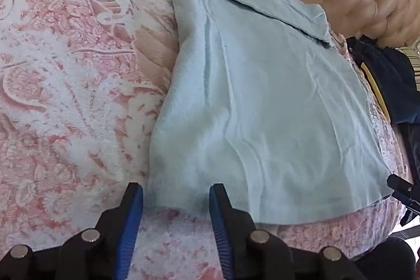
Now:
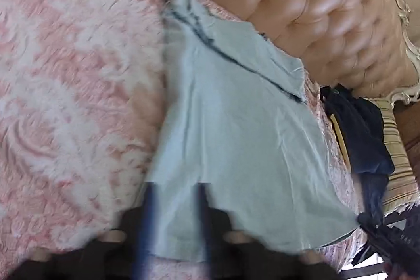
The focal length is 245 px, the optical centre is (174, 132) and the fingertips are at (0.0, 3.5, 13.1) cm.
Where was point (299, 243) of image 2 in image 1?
[351, 199]
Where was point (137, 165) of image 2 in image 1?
[150, 111]
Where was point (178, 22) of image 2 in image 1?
out of view
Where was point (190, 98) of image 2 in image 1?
[207, 37]
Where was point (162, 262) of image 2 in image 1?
[193, 231]
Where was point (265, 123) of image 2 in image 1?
[295, 68]
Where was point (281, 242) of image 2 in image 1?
[332, 197]
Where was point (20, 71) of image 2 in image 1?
[6, 29]
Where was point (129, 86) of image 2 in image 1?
[131, 29]
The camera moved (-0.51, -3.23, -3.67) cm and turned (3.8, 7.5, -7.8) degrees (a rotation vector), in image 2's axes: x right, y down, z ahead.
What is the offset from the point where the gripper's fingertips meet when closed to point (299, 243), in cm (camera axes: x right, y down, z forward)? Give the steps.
Same point in image 1: (351, 199)
Lens distortion: too large to triangulate
Depth ≈ 24.7 cm
Right of the camera ≈ 15.2 cm
Down from the camera ≈ 13.5 cm
From the fingertips = (right, down, depth) - fingertips = (15.2, 13.5, 24.7) - (0.0, 3.5, 13.1) = (15.2, 10.0, 11.6) cm
Between the fingers? no
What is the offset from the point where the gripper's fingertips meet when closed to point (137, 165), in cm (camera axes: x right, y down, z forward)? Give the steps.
Same point in image 1: (150, 111)
Lens distortion: small
With the camera's turn undone = (150, 111) rotated by (-3.8, -7.5, 7.8) degrees = (119, 122)
Disparity in y = 122 - 165 = -43 px
Pixels from centre = 122 - 132 = -10 px
Depth = (focal length · move down - pixels from centre · move ahead) / disparity = (245 · (-3.23) - (-10) · (-3.67)) / (-43) = (-791.35 - 36.7) / (-43) = -828.05 / (-43) = 19.3 cm
Right of the camera = (x - centre x) · depth / focal length = (137 - 174) · 19.3 / 245 = -2.9 cm
Down from the camera = (y - centre y) · depth / focal length = (165 - 132) · 19.3 / 245 = 2.6 cm
From the fingertips = (right, down, depth) - fingertips = (-2.9, 2.6, 19.3) - (0.0, 3.5, 13.1) = (-2.9, -0.9, 6.2) cm
Between the fingers? no
